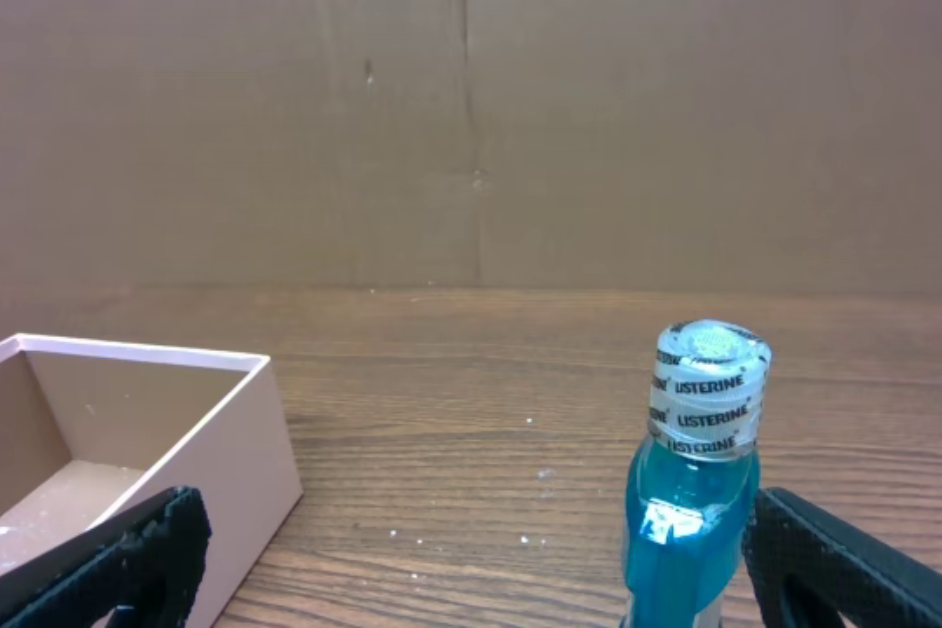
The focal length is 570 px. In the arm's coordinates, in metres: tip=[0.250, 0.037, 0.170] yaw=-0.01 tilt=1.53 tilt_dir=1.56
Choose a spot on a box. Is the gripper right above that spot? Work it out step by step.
Box: pixel (72, 424)
Going straight down, the gripper lands: below the picture
Gap right in the picture ≈ -0.282 m
Gap up in the picture ≈ 0.240 m
Picture right, in the arm's axes = (cos(yaw), sin(yaw)) = (cos(-0.01), sin(-0.01)) = (1.000, -0.010)
Picture up, in the arm's axes = (-sin(yaw), cos(yaw)) = (0.010, 1.000)
Move = gap right · picture right + gap up · picture up = -0.282 · (1.000, -0.010) + 0.240 · (0.010, 1.000) = (-0.280, 0.243) m
Target = tip + move = (0.250, 0.037) + (-0.280, 0.243) = (-0.030, 0.280) m
Distance to move = √((-0.280)² + 0.243²) = 0.371 m
Lined up (within 0.02 m)? 0.371 ≥ 0.02, so no
